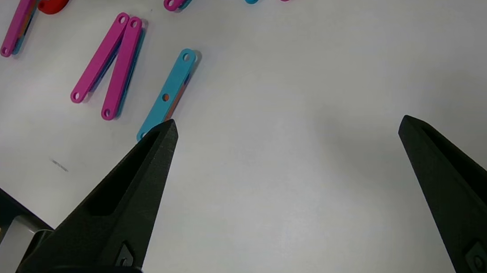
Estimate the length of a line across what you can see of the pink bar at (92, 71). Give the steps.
Actual size ≈ 13.0 cm
Edge pixels: (74, 102), (127, 14)
Size in pixels = √((127 - 74)² + (102 - 14)²) = 103 px
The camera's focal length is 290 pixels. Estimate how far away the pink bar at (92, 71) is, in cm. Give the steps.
Distance = focal length × actual size / size in pixels = 290 × 13.0 / 103 = 36.6 cm
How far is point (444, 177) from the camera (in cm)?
9.4
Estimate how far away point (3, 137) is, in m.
0.410
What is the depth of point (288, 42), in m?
0.300
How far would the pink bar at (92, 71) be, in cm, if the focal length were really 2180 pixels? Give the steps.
Distance = focal length × actual size / size in pixels = 2180 × 13.0 / 103 = 275.1 cm
